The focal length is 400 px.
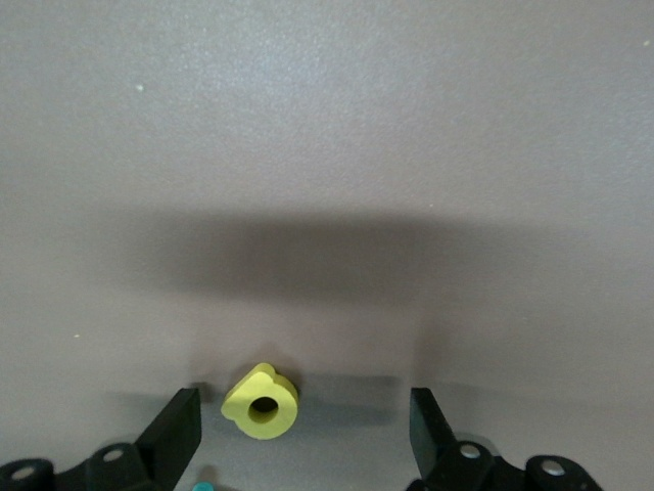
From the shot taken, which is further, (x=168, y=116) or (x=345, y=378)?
(x=345, y=378)

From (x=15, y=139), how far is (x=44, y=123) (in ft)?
0.036

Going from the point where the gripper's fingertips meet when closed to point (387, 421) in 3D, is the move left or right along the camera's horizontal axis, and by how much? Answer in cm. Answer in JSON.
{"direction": "right", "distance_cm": 3.3}

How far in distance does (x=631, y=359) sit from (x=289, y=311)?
0.136m

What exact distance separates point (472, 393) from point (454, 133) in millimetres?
100

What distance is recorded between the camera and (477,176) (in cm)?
13.6

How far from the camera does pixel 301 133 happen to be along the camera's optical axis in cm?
13.1

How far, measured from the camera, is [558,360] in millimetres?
154

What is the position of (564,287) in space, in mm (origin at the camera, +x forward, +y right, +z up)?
(147, 88, -14)

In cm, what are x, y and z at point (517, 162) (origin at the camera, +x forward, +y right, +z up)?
(13.6, 6.5, 3.0)

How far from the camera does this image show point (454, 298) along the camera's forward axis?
0.146m

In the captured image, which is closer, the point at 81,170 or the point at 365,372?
the point at 81,170

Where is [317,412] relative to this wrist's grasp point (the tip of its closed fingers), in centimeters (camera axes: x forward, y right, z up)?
(-0.9, 0.5, -0.2)

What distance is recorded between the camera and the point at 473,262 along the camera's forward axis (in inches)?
5.65

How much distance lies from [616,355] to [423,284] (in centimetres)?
8.5

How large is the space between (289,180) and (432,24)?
0.221 feet

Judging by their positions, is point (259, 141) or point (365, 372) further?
point (365, 372)

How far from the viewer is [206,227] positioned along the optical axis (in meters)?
0.137

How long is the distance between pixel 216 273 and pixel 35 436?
98mm

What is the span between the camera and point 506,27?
0.412 feet

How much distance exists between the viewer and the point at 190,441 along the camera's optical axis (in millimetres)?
142

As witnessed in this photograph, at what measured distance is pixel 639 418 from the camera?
0.162 meters

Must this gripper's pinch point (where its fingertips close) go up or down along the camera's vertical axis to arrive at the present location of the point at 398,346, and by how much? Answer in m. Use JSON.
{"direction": "up", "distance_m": 0.026}

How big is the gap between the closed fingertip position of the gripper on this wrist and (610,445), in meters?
0.129

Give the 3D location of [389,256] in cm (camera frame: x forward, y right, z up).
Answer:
(14.2, 2.1, -0.2)
